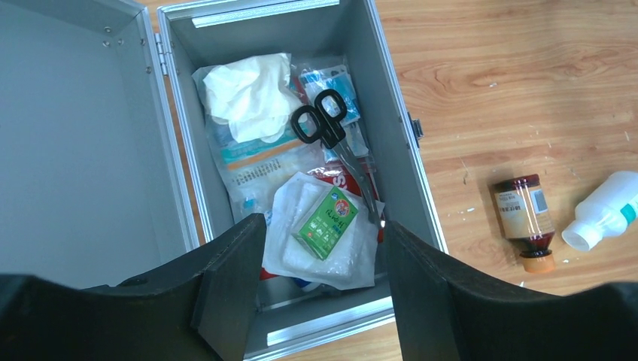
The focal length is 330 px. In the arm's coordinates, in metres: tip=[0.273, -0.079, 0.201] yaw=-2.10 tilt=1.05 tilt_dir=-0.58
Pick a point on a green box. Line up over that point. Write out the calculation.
Green box: pixel (329, 220)
Where the gripper would land: (310, 232)
Gap right in the picture ≈ 0.015 m
Gap up in the picture ≈ 0.010 m
Picture right, in the arm's axes = (cos(yaw), sin(yaw)) = (cos(-2.10), sin(-2.10)) = (-0.505, -0.863)
Picture up, in the arm's axes = (-sin(yaw), cos(yaw)) = (0.863, -0.505)
Move = gap right × picture right + gap up × picture up = 0.015 × (-0.505, -0.863) + 0.010 × (0.863, -0.505) = (0.001, -0.018) m
Target = tip + move = (0.273, -0.079) + (0.001, -0.018) = (0.274, -0.097) m
Length of the move = √(0.001² + (-0.018)²) = 0.018 m
Lined up before the move (within 0.02 m)? 0.018 < 0.02, so yes
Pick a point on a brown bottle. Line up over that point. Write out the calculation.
Brown bottle: pixel (524, 220)
Where the gripper would land: (310, 232)
Gap right in the picture ≈ 0.216 m
Gap up in the picture ≈ 0.017 m
Picture right, in the arm's axes = (cos(yaw), sin(yaw)) = (cos(-2.10), sin(-2.10)) = (-0.505, -0.863)
Picture up, in the arm's axes = (-sin(yaw), cos(yaw)) = (0.863, -0.505)
Move = gap right × picture right + gap up × picture up = 0.216 × (-0.505, -0.863) + 0.017 × (0.863, -0.505) = (-0.094, -0.195) m
Target = tip + move = (0.273, -0.079) + (-0.094, -0.195) = (0.179, -0.274) m
Length of the move = √((-0.094)² + (-0.195)²) = 0.216 m
Lined up before the move (within 0.02 m)? 0.216 ≥ 0.02, so no
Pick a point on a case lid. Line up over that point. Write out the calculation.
Case lid: pixel (75, 135)
Where the gripper would land: (310, 232)
Gap right in the picture ≈ -0.155 m
Gap up in the picture ≈ 0.054 m
Picture right, in the arm's axes = (cos(yaw), sin(yaw)) = (cos(-2.10), sin(-2.10)) = (-0.505, -0.863)
Picture up, in the arm's axes = (-sin(yaw), cos(yaw)) = (0.863, -0.505)
Move = gap right × picture right + gap up × picture up = -0.155 × (-0.505, -0.863) + 0.054 × (0.863, -0.505) = (0.125, 0.106) m
Target = tip + move = (0.273, -0.079) + (0.125, 0.106) = (0.398, 0.027) m
Length of the move = √(0.125² + 0.106²) = 0.164 m
Lined up before the move (within 0.02 m)? 0.164 ≥ 0.02, so no
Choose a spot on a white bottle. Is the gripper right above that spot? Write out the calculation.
White bottle: pixel (606, 218)
Where the gripper would land: (310, 232)
Gap right in the picture ≈ 0.305 m
Gap up in the picture ≈ 0.022 m
Picture right, in the arm's axes = (cos(yaw), sin(yaw)) = (cos(-2.10), sin(-2.10)) = (-0.505, -0.863)
Picture up, in the arm's axes = (-sin(yaw), cos(yaw)) = (0.863, -0.505)
Move = gap right × picture right + gap up × picture up = 0.305 × (-0.505, -0.863) + 0.022 × (0.863, -0.505) = (-0.135, -0.274) m
Target = tip + move = (0.273, -0.079) + (-0.135, -0.274) = (0.138, -0.353) m
Length of the move = √((-0.135)² + (-0.274)²) = 0.305 m
Lined up (within 0.02 m)? 0.305 ≥ 0.02, so no
